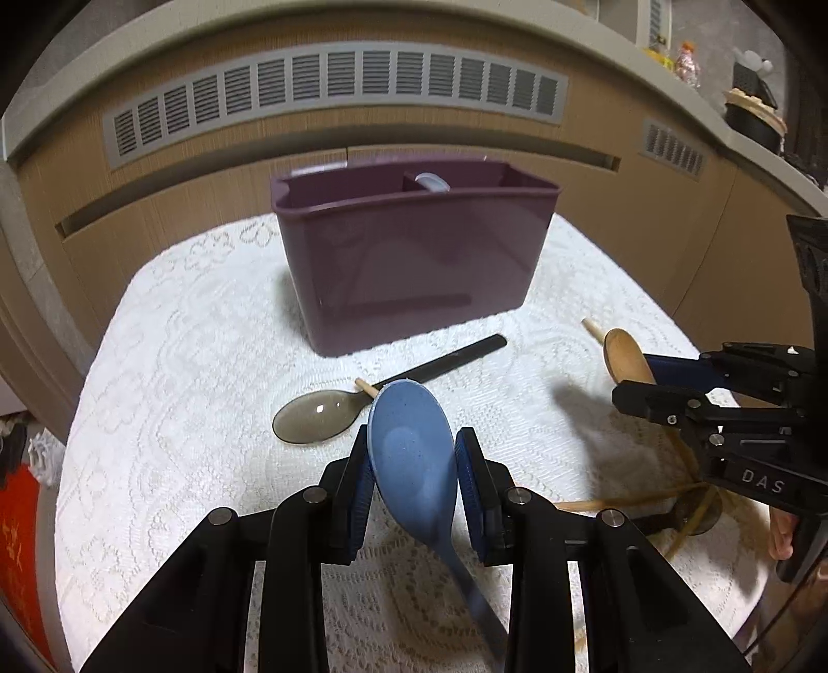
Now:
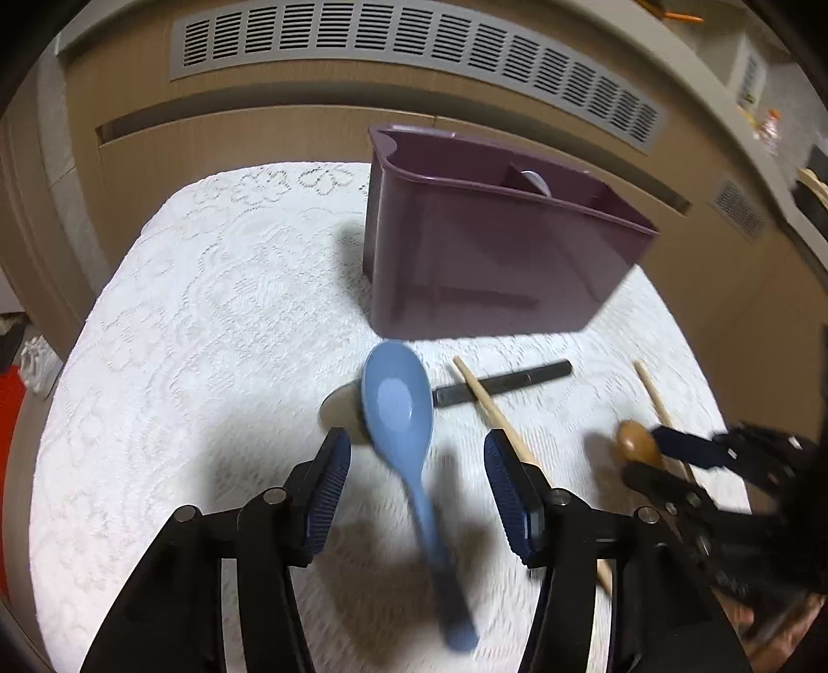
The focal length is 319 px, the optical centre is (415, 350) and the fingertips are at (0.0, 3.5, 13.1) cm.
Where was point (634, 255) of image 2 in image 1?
[548, 218]
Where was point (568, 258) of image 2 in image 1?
[483, 240]
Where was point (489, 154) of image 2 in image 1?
[382, 171]
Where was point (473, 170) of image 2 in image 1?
[366, 189]
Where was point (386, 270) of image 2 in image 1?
[307, 299]
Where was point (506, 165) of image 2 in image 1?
[402, 176]
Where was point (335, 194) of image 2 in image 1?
[272, 244]
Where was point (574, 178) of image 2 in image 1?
[474, 168]
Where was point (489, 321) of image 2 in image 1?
[422, 320]
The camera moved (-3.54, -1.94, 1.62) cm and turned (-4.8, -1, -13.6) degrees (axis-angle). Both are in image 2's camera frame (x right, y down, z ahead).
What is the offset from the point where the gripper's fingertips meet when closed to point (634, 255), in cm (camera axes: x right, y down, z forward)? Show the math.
In image 1: (548, 218)
Lens distortion: too large to triangulate
Estimated depth: about 16.8 cm
Right of the camera: about 14.5 cm
Down from the camera: about -6.3 cm
Offset = (right, down, depth) - fingertips = (14.5, -6.3, 16.8) - (0.0, 3.5, 13.1) = (14.5, -9.8, 3.7) cm
Is that point where the fingertips would close? no
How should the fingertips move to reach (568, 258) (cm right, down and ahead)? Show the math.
In image 1: (483, 240)
Lens distortion: too large to triangulate
Estimated depth: about 15.9 cm
Right of the camera: about 8.6 cm
Down from the camera: about -5.2 cm
Offset = (right, down, depth) - fingertips = (8.6, -5.2, 15.9) - (0.0, 3.5, 13.1) = (8.6, -8.7, 2.8) cm
Is that point where the fingertips would close? no
